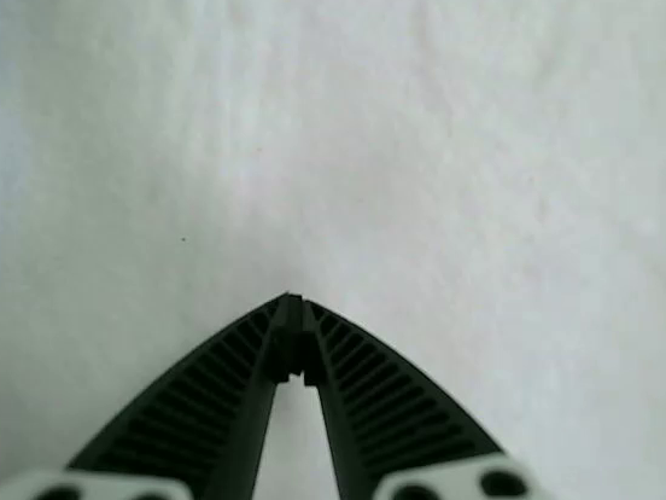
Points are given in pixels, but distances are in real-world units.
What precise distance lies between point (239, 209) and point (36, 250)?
58 millimetres

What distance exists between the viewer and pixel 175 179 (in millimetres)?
142

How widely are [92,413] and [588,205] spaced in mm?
137

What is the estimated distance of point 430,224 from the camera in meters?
0.134

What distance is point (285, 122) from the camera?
0.138 m

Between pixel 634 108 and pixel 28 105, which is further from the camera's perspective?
pixel 28 105

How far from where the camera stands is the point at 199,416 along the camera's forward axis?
92 millimetres

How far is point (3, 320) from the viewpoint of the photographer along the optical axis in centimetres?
15.0

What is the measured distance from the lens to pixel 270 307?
12.6 centimetres

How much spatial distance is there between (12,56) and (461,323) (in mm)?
140

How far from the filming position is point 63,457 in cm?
14.9

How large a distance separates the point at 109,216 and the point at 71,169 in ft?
0.055

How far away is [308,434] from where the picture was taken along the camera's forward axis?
0.457ft

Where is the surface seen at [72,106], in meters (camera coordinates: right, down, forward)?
(-0.070, -0.039, 0.146)

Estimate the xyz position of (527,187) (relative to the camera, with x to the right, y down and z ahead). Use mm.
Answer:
(47, -15, 131)

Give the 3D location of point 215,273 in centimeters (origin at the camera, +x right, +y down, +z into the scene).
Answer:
(-3.1, 0.6, 14.1)

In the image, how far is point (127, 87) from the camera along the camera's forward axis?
0.472 feet

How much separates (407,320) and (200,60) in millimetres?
85

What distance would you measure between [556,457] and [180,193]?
0.371 feet
